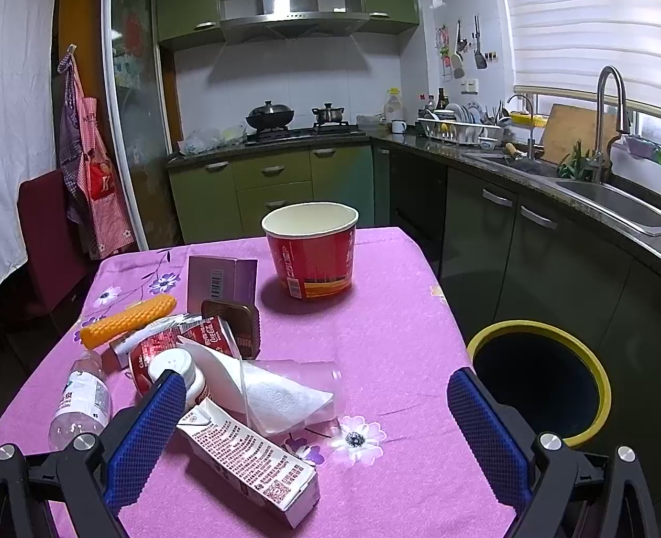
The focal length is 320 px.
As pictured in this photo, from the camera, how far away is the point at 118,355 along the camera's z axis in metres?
0.320

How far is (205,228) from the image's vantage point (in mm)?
1933

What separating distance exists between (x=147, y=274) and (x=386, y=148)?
4.851 feet

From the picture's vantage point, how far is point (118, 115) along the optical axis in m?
1.051

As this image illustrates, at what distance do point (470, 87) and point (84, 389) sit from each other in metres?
2.097

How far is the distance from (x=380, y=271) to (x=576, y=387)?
1.216 feet

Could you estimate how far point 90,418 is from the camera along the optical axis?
0.641 ft

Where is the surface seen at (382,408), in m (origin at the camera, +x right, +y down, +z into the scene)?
(0.049, 0.129, 0.279)

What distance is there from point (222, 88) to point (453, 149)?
5.554 feet

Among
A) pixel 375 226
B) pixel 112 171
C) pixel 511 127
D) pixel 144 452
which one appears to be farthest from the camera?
pixel 375 226

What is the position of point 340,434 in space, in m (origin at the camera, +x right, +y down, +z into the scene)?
(0.010, 0.144, 0.256)

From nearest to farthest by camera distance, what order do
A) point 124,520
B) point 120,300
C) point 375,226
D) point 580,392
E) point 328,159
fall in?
point 124,520 < point 580,392 < point 120,300 < point 328,159 < point 375,226

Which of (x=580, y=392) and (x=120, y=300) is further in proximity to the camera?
(x=120, y=300)

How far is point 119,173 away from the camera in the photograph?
1149 millimetres

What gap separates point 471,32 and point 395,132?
875 mm

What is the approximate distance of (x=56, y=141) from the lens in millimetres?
982

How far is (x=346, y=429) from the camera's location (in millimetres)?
260

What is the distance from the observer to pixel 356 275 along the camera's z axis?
19.54 inches

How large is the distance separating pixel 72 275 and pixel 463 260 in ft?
5.606

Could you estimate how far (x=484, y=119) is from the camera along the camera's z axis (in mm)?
1446

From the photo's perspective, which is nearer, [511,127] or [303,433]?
[303,433]

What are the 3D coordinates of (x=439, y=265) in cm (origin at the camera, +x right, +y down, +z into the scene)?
(46.8, -2.0, 133.3)

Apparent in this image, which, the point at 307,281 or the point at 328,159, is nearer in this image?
the point at 307,281
